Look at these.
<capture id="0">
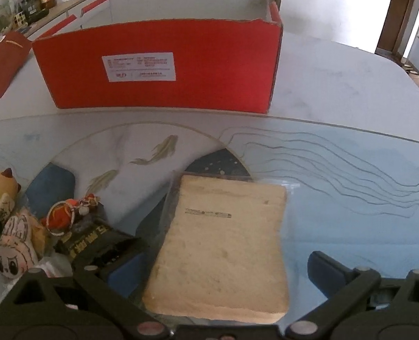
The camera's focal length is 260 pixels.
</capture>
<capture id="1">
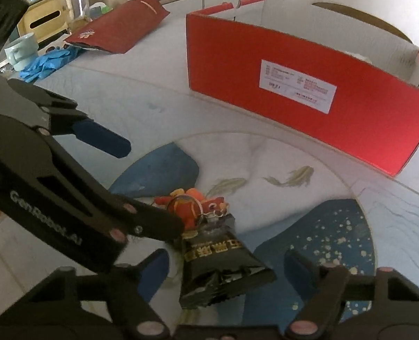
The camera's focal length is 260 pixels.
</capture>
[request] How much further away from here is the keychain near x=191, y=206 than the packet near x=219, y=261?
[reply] 2.4 inches
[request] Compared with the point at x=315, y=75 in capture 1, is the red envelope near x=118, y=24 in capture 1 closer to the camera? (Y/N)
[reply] N
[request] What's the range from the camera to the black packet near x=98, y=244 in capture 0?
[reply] 5.9 inches
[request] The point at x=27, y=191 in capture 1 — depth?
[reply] 3.1 inches
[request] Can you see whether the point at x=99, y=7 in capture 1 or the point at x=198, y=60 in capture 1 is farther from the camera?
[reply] The point at x=99, y=7 in capture 1
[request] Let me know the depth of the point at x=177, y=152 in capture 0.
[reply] 9.7 inches
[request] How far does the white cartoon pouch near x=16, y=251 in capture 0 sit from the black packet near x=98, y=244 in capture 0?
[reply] 3.0 inches
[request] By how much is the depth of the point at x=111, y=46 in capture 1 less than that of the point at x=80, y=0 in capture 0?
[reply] 13.4 inches
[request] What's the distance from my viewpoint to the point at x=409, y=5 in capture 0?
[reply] 67.3 inches
